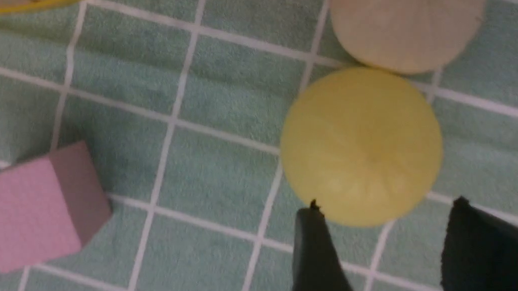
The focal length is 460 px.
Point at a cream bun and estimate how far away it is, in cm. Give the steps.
Pixel: (407, 4)
Endpoints: (329, 9), (484, 9)
Size in pixels = 484 - 329 = 155 px
Actual size ≈ 4.9 cm
Depth = focal length × actual size / size in pixels = 460 × 4.9 / 155 = 14.5 cm
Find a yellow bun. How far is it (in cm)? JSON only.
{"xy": [361, 144], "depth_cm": 14.9}
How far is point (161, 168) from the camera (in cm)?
19.5
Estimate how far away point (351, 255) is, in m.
0.189
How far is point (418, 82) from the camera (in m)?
0.177
